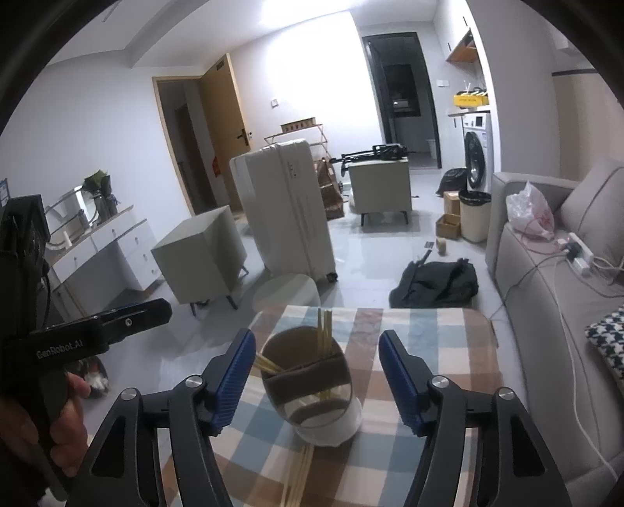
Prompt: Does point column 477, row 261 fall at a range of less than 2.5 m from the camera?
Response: Yes.

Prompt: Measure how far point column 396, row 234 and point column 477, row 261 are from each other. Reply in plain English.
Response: Just about 0.615 m.

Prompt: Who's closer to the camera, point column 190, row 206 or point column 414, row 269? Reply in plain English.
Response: Point column 414, row 269, I think.

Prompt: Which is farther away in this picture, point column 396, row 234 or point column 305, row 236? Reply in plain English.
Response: Point column 396, row 234, by depth.

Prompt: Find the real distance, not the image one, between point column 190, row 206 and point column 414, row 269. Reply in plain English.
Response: About 2.474 m.

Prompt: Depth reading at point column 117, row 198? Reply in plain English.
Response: Close to 1.511 m.

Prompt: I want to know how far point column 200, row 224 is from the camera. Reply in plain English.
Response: 1.122 m.

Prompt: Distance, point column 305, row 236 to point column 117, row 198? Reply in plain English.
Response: The distance is about 1.853 m.

